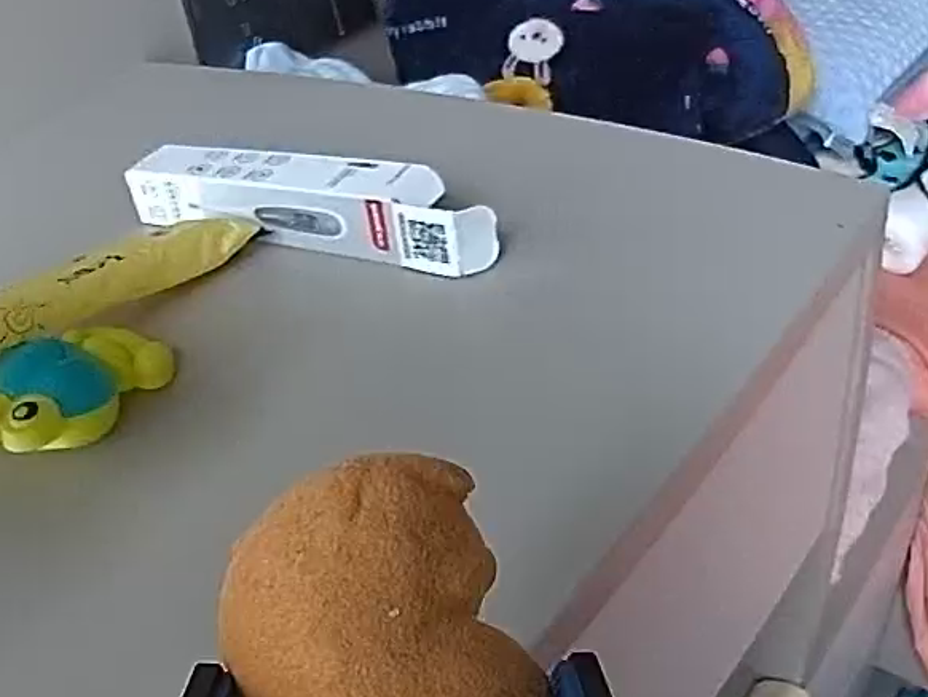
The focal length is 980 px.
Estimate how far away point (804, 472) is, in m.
0.36
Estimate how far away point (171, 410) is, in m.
0.30
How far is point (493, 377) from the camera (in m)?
0.29
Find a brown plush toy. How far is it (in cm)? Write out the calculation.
Pixel: (373, 680)
Edge pixels: (242, 693), (480, 606)
Apparent size = sqrt((480 - 242)^2 + (693 - 606)^2) = 253 px
Actual size: about 2.9 cm
Distance = focal length * actual size / apparent size = 980 * 2.9 / 253 = 11.2 cm
